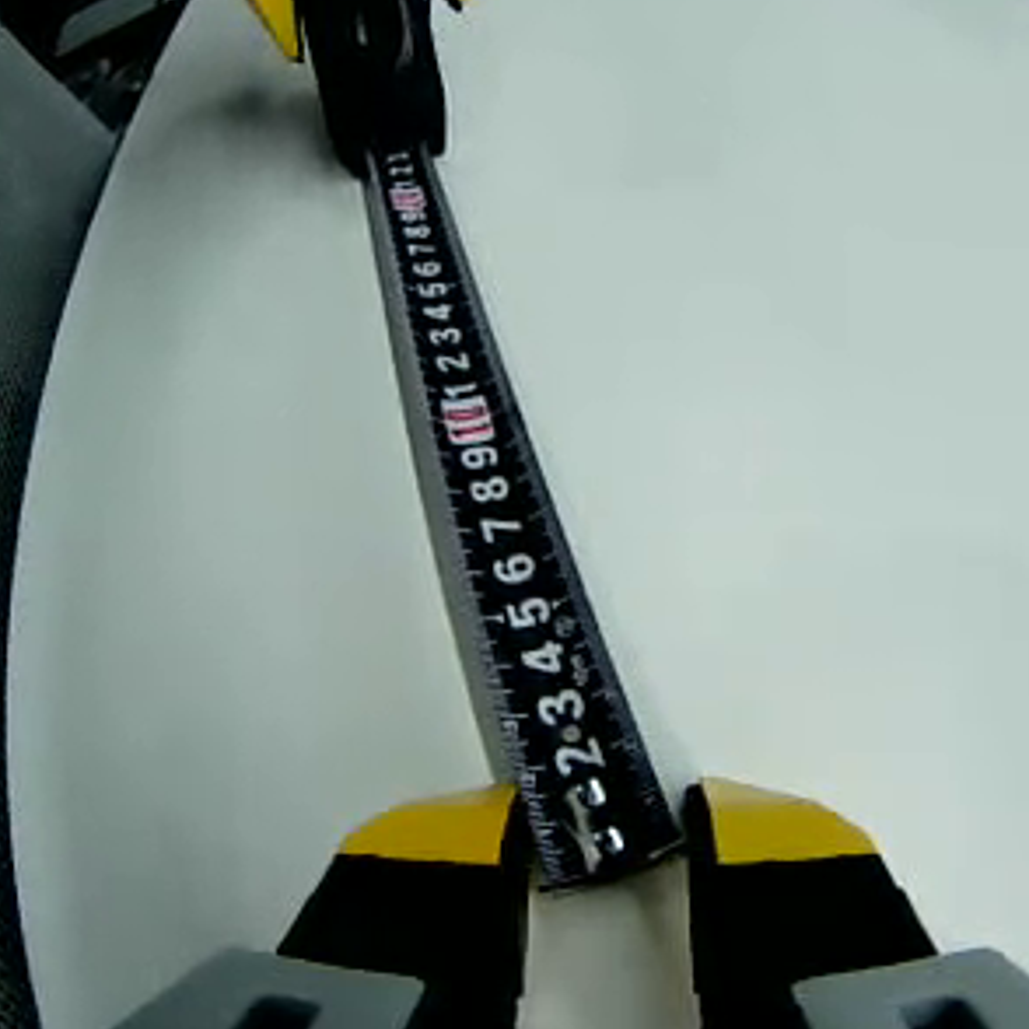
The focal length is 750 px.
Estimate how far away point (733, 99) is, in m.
0.27
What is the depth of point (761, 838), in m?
0.08
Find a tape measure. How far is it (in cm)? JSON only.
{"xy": [537, 656], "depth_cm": 13.7}
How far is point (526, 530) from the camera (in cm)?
15.3
